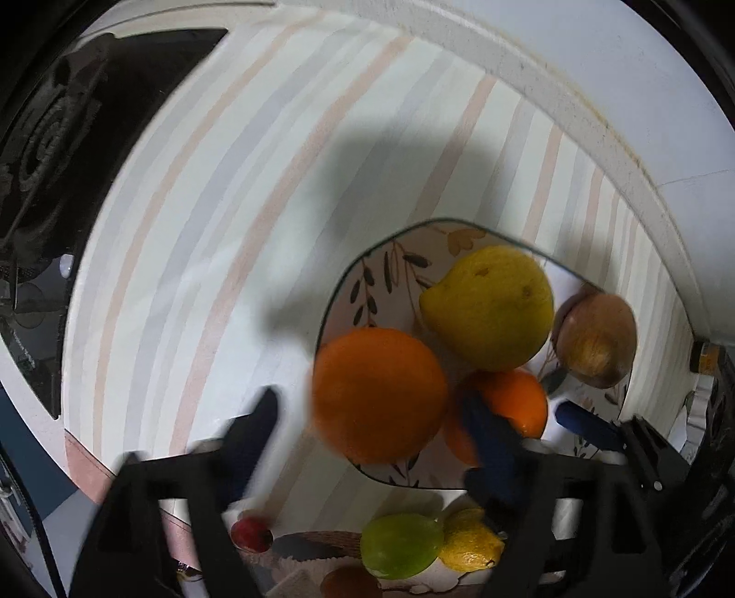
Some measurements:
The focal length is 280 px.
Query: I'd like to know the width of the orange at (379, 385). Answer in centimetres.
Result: 5.6 cm
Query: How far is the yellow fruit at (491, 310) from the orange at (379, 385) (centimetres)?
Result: 5.3 cm
